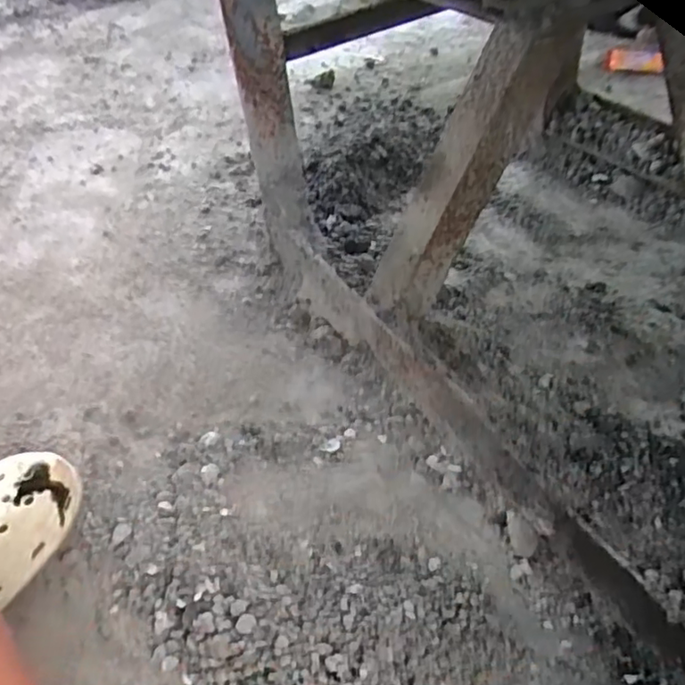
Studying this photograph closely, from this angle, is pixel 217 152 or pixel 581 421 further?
pixel 217 152

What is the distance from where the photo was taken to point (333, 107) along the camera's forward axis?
1.13 m

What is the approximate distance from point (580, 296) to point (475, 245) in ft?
0.54

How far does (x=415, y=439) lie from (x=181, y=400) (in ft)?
0.79

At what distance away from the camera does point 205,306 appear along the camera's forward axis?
744 millimetres

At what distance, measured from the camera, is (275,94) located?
68.3 centimetres

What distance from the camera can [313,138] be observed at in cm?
104.3

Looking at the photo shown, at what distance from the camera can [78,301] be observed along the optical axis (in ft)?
2.43

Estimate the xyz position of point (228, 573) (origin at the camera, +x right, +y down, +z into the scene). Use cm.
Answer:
(-8.5, 17.1, 44.8)

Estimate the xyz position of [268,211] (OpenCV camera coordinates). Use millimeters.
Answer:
(-94, -165, 763)

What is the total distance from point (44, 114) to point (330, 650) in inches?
47.19

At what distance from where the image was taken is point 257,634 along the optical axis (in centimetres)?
41.3

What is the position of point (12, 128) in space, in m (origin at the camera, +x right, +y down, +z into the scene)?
(-0.640, -0.414, 1.167)

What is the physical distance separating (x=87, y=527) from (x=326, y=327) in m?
0.32

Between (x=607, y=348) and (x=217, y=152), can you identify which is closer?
(x=607, y=348)

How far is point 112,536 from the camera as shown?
1.621 feet

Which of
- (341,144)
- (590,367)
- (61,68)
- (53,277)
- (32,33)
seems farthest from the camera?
(32,33)

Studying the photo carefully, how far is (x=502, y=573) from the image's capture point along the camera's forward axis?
47.8cm

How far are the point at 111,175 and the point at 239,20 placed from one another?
1.602ft

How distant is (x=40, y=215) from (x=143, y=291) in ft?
1.00

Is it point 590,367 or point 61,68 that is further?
point 61,68

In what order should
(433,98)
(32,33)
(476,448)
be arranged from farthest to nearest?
(32,33)
(433,98)
(476,448)

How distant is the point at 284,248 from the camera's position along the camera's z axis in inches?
30.46
